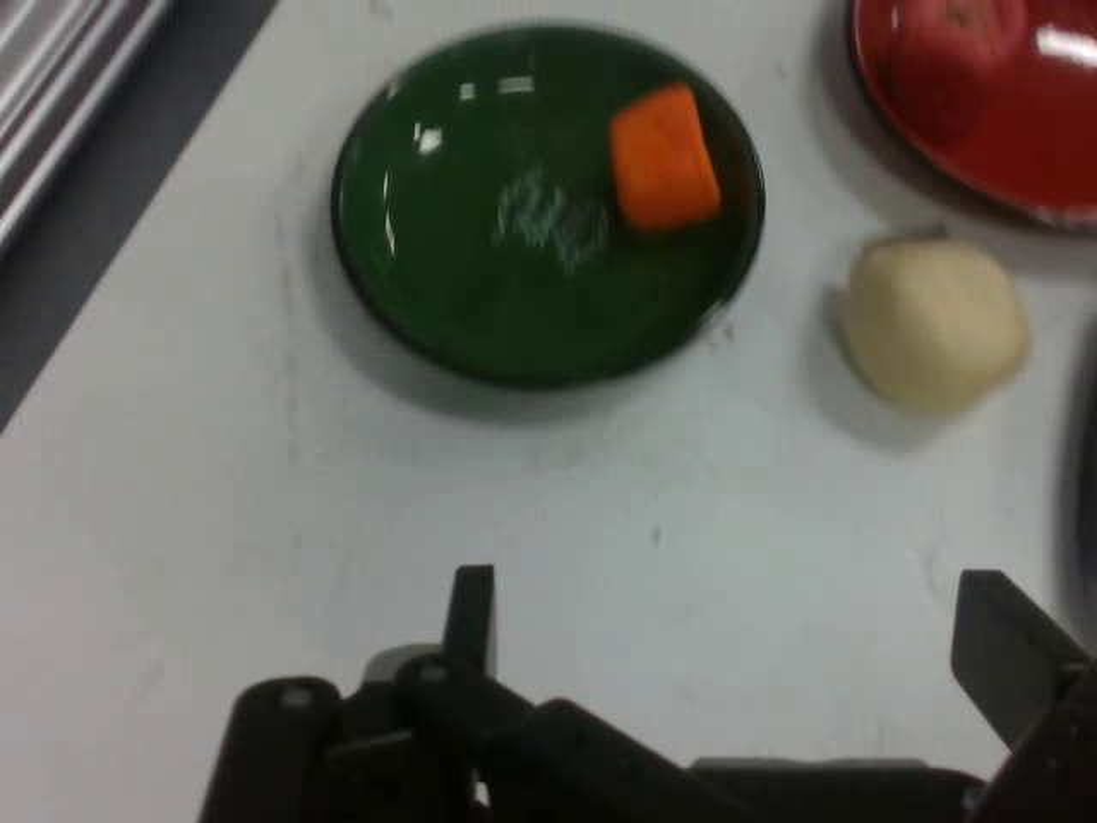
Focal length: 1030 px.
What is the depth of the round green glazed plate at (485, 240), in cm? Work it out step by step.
Real size ≈ 21.6 cm
Edge pixels: (333, 206), (763, 206)
Size in the image = 763 - 333 = 430 px
Depth = focal length · real size / size in the image = 1030 · 21.6 / 430 = 51.7 cm
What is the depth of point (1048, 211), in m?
0.526
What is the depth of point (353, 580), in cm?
47.7
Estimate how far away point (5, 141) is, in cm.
55.8
